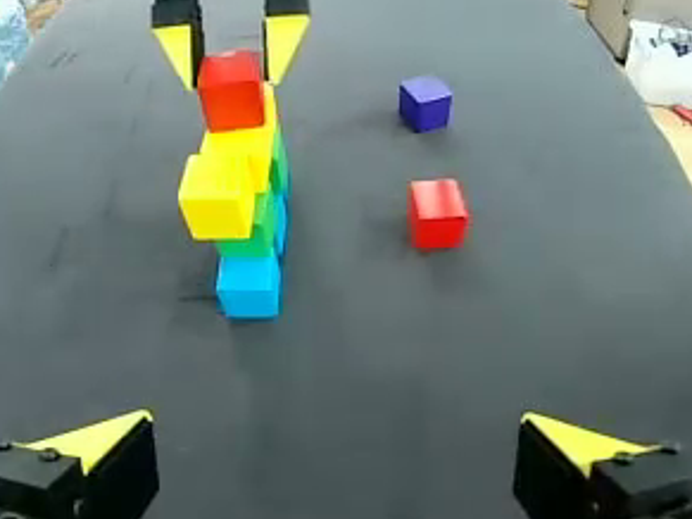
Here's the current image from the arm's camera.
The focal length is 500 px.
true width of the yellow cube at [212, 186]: 35 millimetres
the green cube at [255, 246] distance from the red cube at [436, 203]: 110 millimetres
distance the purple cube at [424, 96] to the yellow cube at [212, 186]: 197 millimetres
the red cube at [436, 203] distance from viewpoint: 295 millimetres
